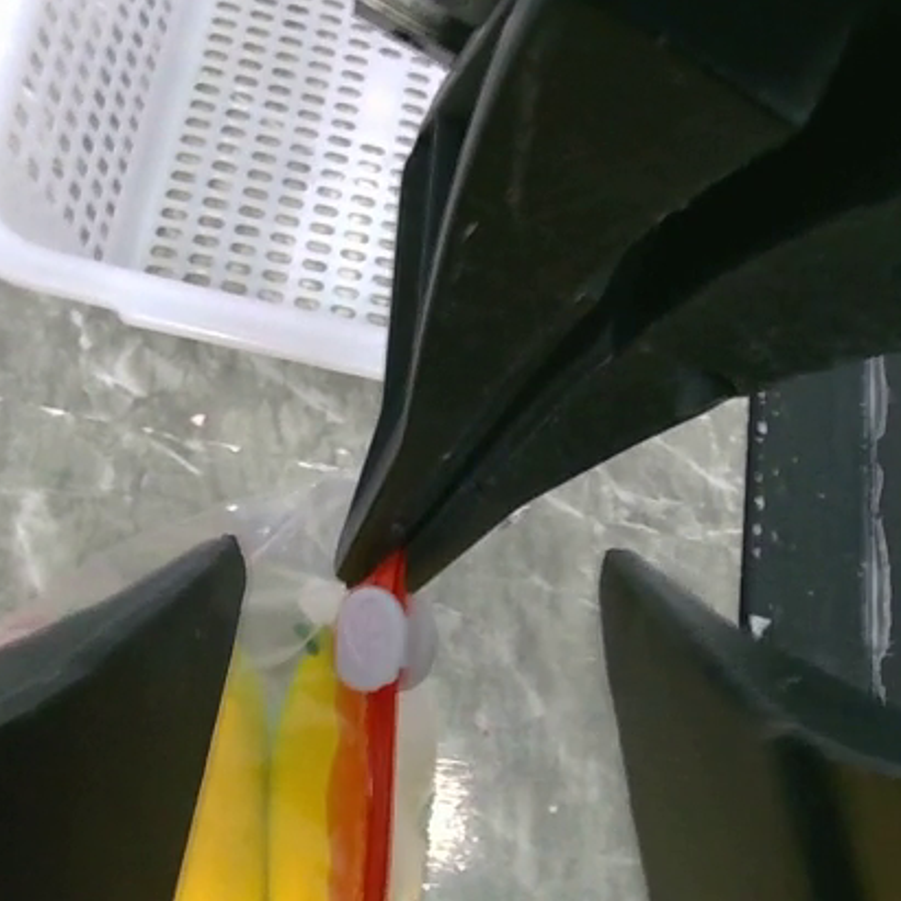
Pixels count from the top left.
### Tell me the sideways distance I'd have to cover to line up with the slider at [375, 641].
Left 0.6 centimeters.

